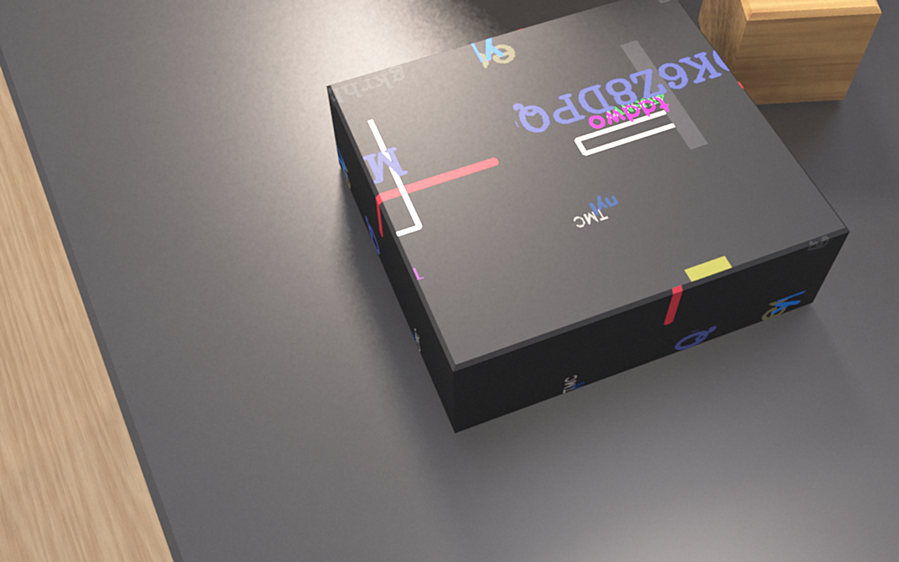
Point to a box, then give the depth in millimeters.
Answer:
(576, 203), 211 millimeters

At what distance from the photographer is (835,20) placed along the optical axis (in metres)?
0.238

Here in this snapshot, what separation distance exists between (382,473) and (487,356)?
37 millimetres

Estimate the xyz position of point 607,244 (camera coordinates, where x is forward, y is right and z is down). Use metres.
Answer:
(0.205, 0.031, -0.007)

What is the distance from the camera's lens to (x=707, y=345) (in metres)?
0.225

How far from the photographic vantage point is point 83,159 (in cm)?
25.6

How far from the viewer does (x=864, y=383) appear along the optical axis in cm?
21.9

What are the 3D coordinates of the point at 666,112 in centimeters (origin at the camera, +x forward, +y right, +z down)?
(22.4, 4.7, -3.6)

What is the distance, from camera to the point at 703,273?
0.201m

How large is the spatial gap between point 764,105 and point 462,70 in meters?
0.082

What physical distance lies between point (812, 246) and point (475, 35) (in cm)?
11.2

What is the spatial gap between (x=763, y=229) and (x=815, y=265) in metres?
0.016

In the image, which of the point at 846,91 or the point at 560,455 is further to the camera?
the point at 846,91

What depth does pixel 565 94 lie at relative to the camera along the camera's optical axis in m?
0.227

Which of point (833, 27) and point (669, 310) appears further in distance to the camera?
point (833, 27)

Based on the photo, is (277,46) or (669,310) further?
(277,46)

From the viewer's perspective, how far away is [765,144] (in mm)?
218

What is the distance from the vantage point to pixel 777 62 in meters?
0.249
